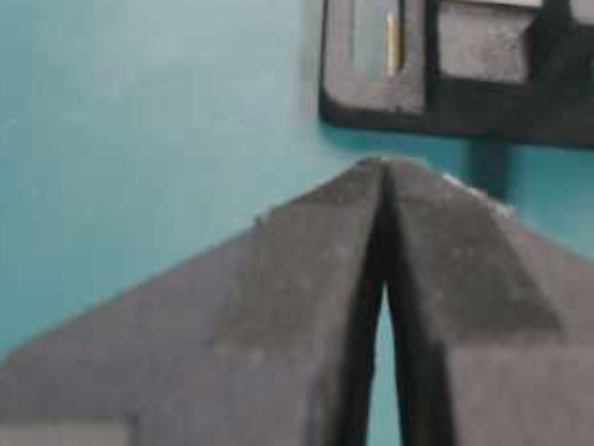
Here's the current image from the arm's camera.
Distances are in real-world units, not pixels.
The estimated distance from the spot at pixel column 319, row 19 to the spot at pixel column 558, row 166 is 93 millimeters.
The spot at pixel column 325, row 19 and the spot at pixel column 467, row 44 are 52 millimeters apart.
The spot at pixel column 116, row 59 has a depth from the camera of 379 millimeters.
The spot at pixel column 217, row 112 lies at a distance from the spot at pixel column 116, row 59 of about 38 millimeters.
In this image, the depth of the spot at pixel column 319, row 19 is roughly 397 millimeters.
The estimated depth of the spot at pixel column 538, row 194 from the camera is 360 millimeters.
